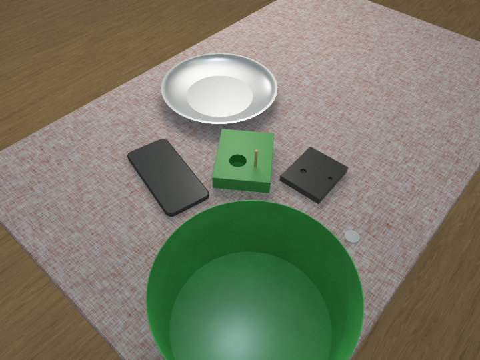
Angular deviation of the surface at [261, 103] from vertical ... 66 degrees
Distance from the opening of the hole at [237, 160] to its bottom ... 0.018 m
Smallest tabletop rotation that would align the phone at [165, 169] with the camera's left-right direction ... 56 degrees
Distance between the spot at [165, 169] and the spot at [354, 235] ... 0.314 m
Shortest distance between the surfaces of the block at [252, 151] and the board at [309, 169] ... 0.015 m
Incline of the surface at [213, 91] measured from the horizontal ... 0 degrees
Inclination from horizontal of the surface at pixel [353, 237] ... 0 degrees
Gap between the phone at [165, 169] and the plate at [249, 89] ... 0.052 m
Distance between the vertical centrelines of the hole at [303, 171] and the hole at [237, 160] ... 0.108 m
